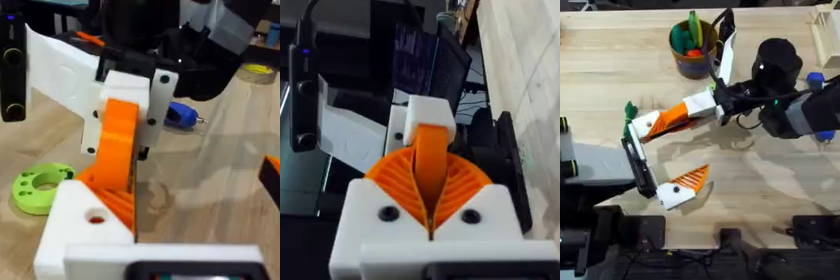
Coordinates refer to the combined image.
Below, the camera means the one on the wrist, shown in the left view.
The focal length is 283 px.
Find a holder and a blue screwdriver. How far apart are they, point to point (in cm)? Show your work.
Holder: at (27, 192), depth ~ 36.3 cm
Blue screwdriver: at (180, 115), depth ~ 53.1 cm
Offset across the image ~ 25.3 cm
Depth offset = 53.1 - 36.3 = 16.8 cm
Distance = sqrt(offset across the image**2 + depth offset**2) = sqrt(25.3**2 + 16.8**2) = 30.4 cm
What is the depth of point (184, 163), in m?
0.462
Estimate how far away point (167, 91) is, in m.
0.223
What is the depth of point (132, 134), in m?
0.156
